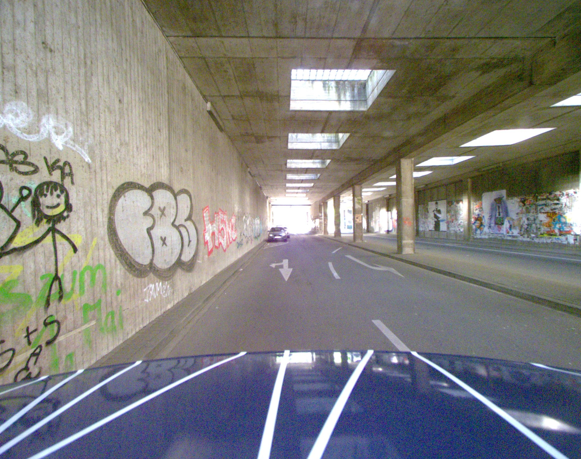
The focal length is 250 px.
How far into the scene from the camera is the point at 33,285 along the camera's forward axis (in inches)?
80.8

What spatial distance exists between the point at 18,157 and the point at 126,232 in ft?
4.76

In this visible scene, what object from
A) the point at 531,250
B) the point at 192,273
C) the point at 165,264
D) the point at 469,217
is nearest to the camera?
the point at 165,264

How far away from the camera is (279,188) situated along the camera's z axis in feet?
73.7

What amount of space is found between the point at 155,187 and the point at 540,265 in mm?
12168

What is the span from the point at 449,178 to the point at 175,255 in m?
21.6

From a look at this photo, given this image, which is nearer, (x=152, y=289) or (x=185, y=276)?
(x=152, y=289)

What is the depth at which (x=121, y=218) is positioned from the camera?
3.17 metres

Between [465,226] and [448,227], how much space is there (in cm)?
217

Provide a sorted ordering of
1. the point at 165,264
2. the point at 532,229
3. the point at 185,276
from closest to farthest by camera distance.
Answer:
1. the point at 165,264
2. the point at 185,276
3. the point at 532,229

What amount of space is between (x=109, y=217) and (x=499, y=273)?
360 inches

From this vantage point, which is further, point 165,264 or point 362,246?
point 362,246

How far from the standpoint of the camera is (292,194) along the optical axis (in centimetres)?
2994

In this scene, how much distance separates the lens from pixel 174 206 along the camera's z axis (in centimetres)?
476

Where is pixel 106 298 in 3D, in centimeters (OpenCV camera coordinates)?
(-219, 81, 290)

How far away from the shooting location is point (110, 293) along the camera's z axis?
2986mm

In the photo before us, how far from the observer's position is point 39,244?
2128 mm

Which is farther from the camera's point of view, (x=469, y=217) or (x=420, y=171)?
(x=469, y=217)

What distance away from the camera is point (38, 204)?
209 cm

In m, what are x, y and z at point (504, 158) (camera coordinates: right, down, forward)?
(11.44, -3.85, 13.40)

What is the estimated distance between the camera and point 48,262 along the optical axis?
2193 mm

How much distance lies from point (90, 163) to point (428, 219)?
1005 inches

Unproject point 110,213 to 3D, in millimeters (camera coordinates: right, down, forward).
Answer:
(-2202, -192, 2964)
